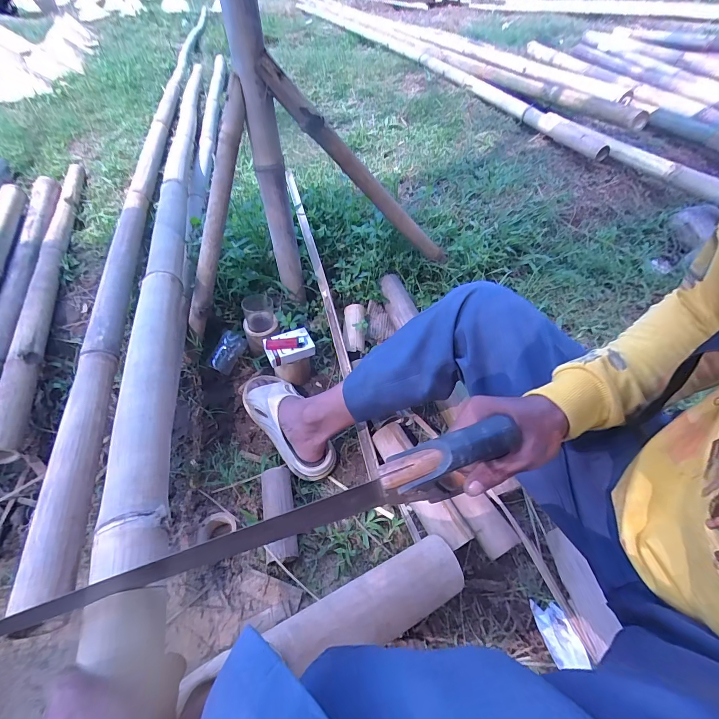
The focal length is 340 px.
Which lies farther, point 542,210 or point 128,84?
point 128,84

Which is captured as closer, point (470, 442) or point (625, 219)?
point (470, 442)

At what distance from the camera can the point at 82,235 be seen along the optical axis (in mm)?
1013

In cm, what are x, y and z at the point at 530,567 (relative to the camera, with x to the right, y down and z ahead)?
(28.8, 35.2, 58.0)

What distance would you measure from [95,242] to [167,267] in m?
0.572

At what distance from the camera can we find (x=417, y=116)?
1531 mm

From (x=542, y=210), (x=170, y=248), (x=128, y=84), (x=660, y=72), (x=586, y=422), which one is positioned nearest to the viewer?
(x=586, y=422)

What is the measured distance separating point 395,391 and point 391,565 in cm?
25.9

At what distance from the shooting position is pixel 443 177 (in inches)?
48.78

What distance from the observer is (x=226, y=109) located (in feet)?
1.888

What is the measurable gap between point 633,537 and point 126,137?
199.3 cm

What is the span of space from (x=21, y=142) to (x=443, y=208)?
1.789 metres

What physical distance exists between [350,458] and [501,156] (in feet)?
4.330

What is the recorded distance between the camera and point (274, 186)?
2.238ft

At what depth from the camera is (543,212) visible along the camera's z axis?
110.8 cm

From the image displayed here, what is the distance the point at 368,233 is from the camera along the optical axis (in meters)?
0.903

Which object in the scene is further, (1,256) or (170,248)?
(1,256)

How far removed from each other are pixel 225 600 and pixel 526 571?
490mm

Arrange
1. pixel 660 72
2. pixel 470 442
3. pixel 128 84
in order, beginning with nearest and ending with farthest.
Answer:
pixel 470 442 → pixel 660 72 → pixel 128 84

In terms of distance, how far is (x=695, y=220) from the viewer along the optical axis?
1120mm

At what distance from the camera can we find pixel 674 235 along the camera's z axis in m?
1.120

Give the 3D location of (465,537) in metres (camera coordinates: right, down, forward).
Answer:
(0.173, 0.290, 0.559)

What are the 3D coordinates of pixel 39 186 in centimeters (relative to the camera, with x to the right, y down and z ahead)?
(-98.3, -53.0, 105.4)
